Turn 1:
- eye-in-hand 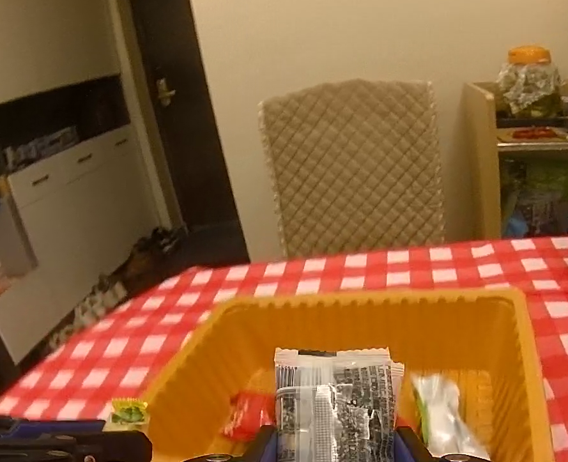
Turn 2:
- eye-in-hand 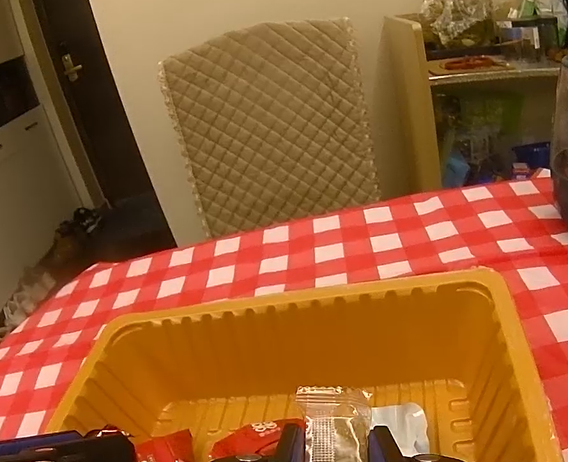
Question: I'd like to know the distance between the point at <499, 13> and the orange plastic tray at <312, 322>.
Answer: Approximately 3.5 feet.

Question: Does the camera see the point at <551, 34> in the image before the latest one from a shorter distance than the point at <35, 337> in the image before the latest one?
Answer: yes

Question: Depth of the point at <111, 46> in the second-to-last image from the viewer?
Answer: Around 9.6 feet.

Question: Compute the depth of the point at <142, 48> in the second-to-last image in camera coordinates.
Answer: Around 10.2 feet.

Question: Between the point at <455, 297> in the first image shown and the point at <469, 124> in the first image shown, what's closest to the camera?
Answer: The point at <455, 297> in the first image shown is closest.

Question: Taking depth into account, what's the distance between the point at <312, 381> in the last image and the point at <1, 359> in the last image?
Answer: About 1.2 feet, straight-line.

